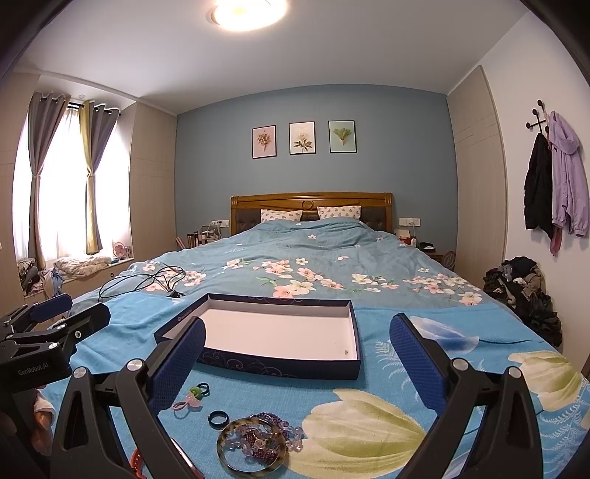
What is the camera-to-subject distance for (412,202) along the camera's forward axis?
2224 mm

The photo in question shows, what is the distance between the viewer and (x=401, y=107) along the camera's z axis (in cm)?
200.3

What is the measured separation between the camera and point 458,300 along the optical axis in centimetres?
59.6

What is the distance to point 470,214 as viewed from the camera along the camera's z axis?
1.843m

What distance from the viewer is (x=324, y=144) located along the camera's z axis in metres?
2.277

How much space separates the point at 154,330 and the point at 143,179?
2608 millimetres

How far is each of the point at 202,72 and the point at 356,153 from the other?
1.905 meters

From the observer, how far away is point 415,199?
2.210m

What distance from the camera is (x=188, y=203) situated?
2.724 metres

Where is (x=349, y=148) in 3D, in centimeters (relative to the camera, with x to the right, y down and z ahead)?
(58.6, -116.5, 223.7)

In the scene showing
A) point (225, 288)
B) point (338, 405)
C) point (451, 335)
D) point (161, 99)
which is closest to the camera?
point (338, 405)

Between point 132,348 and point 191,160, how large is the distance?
2941 mm

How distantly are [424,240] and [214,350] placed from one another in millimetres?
2576

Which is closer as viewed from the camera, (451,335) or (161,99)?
(451,335)

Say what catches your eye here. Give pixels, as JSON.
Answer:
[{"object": "mottled amber bangle", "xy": [252, 447]}]

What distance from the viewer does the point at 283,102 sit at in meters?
2.246

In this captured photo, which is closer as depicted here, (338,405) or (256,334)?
(338,405)

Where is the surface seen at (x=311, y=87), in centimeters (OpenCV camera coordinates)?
(18.5, -199.1, 214.7)
